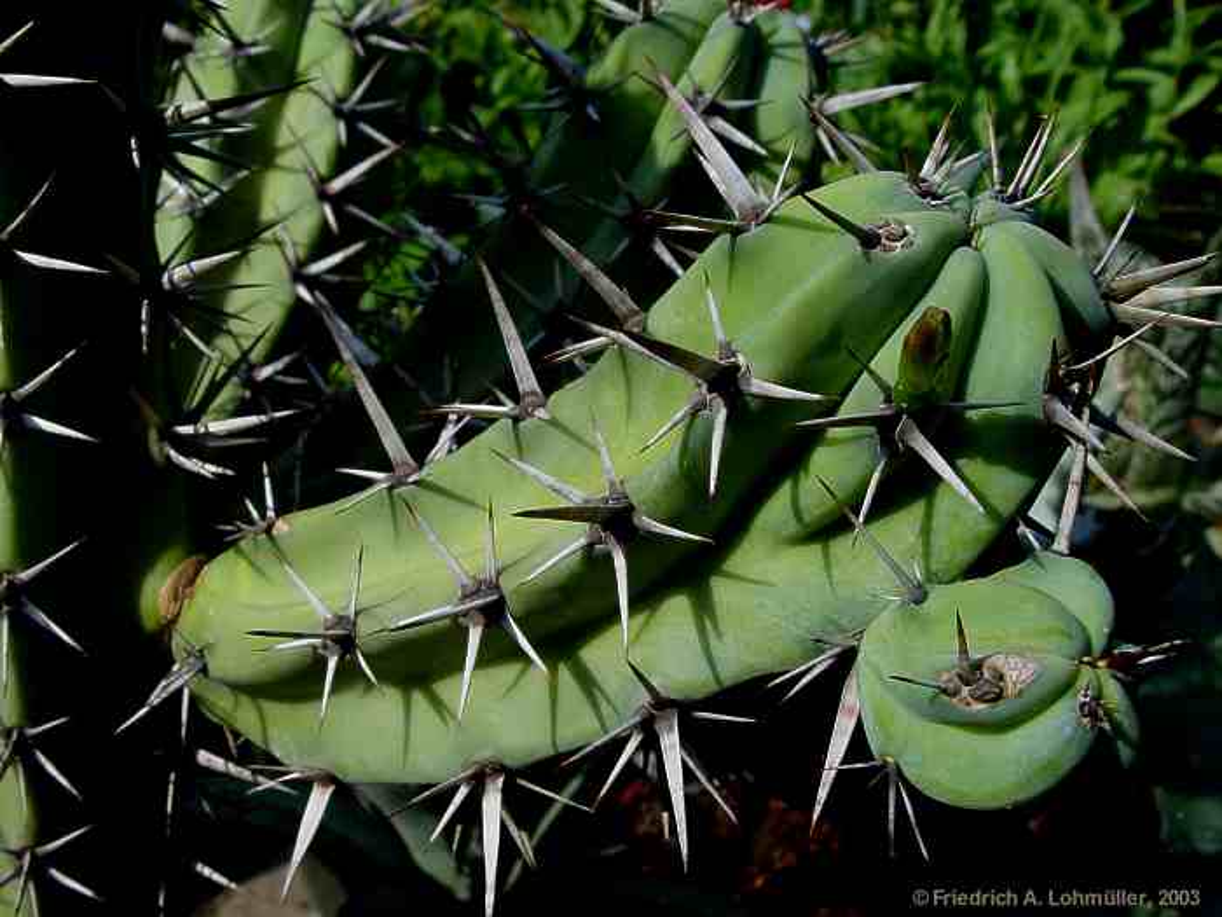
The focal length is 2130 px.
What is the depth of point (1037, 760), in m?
0.49
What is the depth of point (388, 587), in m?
0.58
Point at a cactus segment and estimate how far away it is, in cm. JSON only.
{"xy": [622, 418], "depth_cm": 55.5}
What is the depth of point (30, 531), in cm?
59.1
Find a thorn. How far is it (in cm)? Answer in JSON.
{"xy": [838, 741], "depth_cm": 52.9}
